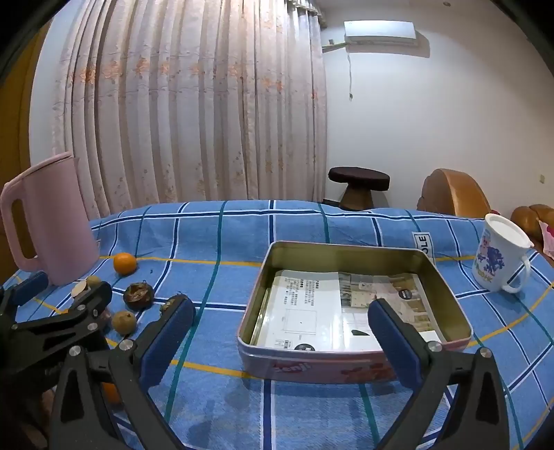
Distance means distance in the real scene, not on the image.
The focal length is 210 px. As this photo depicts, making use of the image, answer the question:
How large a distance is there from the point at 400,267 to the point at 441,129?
234.6 centimetres

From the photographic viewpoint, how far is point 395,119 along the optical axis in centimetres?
177.5

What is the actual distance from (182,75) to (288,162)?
47.59 inches

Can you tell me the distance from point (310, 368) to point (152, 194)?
103.8 centimetres

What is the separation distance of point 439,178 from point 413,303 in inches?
54.97

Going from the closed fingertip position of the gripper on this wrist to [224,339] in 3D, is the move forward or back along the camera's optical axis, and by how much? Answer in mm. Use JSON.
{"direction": "forward", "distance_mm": 54}

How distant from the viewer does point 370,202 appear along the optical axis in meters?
1.942

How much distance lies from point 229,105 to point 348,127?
156.0cm

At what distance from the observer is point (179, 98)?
87.0cm

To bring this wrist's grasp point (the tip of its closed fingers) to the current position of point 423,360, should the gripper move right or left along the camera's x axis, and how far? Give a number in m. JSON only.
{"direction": "right", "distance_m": 0.051}

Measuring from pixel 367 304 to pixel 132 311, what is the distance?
0.278 m

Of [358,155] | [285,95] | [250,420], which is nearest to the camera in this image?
[250,420]

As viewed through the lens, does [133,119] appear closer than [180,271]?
No

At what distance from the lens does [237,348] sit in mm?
174

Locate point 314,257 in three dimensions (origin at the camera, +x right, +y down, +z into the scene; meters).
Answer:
(0.044, 0.024, 0.261)

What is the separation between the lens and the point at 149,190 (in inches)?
34.12

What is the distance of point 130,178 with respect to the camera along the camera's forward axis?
2.614 ft

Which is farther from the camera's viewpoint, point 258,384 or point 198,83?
point 198,83

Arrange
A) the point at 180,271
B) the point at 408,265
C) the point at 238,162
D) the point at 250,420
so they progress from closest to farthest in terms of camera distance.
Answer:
the point at 250,420
the point at 408,265
the point at 180,271
the point at 238,162

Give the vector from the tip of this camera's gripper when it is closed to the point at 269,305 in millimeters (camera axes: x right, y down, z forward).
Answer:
(-12, 36, 94)

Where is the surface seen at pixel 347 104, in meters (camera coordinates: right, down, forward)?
(0.775, -1.523, 1.965)

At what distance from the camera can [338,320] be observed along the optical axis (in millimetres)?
202

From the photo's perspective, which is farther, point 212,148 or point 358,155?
point 358,155

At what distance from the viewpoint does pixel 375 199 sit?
89.95 inches

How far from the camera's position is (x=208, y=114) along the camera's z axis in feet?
3.386

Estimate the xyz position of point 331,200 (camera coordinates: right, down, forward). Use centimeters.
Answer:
(64.8, -46.4, 254.0)

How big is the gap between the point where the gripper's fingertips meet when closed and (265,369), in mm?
64
